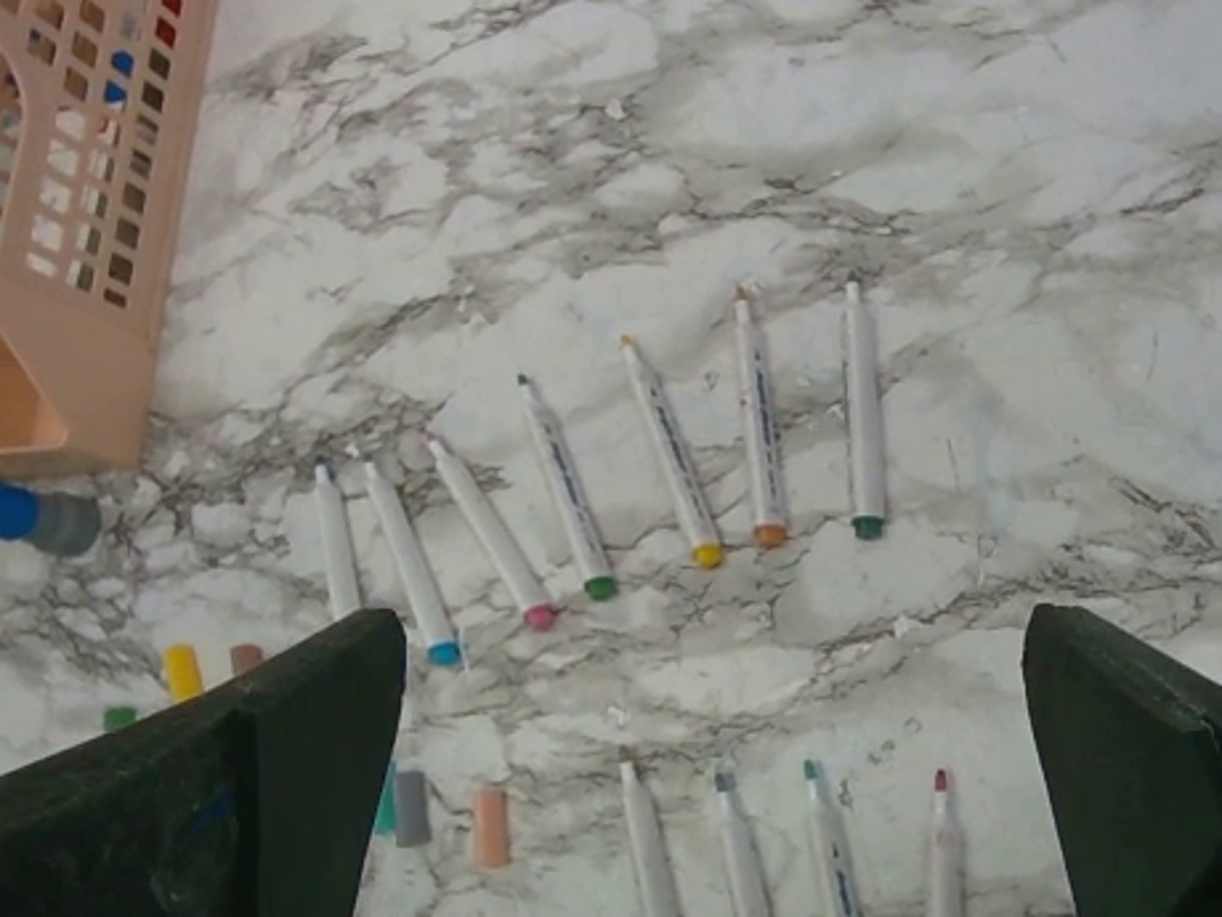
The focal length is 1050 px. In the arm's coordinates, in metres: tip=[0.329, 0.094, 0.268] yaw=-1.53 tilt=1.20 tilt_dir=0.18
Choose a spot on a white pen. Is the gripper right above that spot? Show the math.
White pen: at (694, 519)
Spot straight below the gripper: (971, 739)
Offset right in the image ≈ -0.102 m
Offset up in the image ≈ 0.089 m
Image right, in the arm's axes = (cos(yaw), sin(yaw)) = (cos(-1.53), sin(-1.53)) = (0.041, -0.999)
Image up, in the arm's axes = (-sin(yaw), cos(yaw)) = (0.999, 0.041)
Move = offset right × image right + offset up × image up = -0.102 × (0.041, -0.999) + 0.089 × (0.999, 0.041) = (0.085, 0.106) m
New position = tip + move = (0.329, 0.094) + (0.085, 0.106) = (0.414, 0.200) m
Length of the move = √(0.085² + 0.106²) = 0.136 m
Lined up (within 0.02 m)? 0.136 ≥ 0.02, so no
